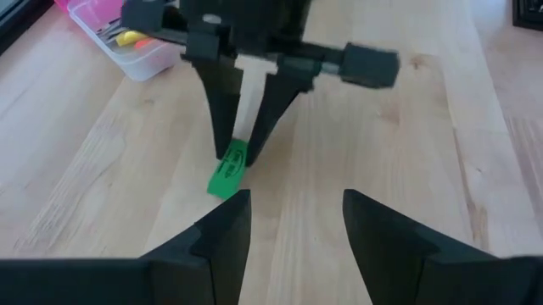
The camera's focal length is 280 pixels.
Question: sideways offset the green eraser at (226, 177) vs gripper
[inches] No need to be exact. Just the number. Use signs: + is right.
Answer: -2

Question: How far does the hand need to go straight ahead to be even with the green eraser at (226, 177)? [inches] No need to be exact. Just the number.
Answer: 4

